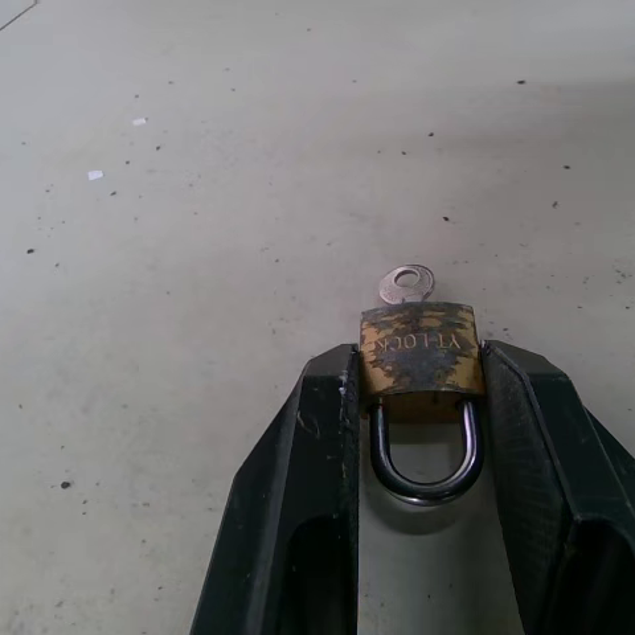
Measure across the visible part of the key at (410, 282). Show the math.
Actual size: about 1.2 cm
Endpoints: (379, 287), (433, 280)
Size in the image = sqrt((433 - 379)^2 + (287 - 280)^2) = 54 px
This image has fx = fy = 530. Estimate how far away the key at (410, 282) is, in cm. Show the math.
Depth = focal length * actual size / size in the image = 530 * 1.2 / 54 = 11.8 cm
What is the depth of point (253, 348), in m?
0.112
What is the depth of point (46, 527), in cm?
9.0
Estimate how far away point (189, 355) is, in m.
0.112
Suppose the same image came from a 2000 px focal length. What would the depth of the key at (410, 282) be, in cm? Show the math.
Depth = focal length * actual size / size in the image = 2000 * 1.2 / 54 = 44.4 cm
